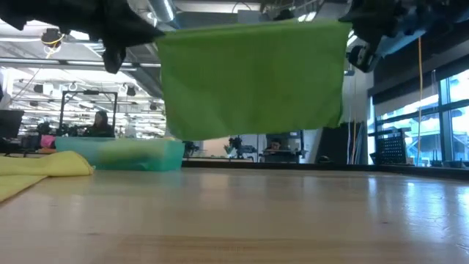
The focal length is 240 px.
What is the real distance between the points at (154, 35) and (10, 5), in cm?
19.1
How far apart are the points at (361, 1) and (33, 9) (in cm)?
53.2
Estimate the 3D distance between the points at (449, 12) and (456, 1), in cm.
2.8
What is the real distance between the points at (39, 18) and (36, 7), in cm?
1.8
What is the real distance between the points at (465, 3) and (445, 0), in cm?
4.1
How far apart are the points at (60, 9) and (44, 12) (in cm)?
2.5
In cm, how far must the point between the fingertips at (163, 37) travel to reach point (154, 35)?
1.5
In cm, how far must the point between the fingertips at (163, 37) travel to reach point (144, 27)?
2.9
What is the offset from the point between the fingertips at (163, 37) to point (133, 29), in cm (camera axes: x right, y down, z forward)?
-3.4, 0.0, -2.8
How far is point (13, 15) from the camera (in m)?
0.34
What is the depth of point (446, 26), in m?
0.42
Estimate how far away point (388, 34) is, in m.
0.41
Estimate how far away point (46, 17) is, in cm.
34.0
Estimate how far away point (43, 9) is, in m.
0.33
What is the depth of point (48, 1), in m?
0.33
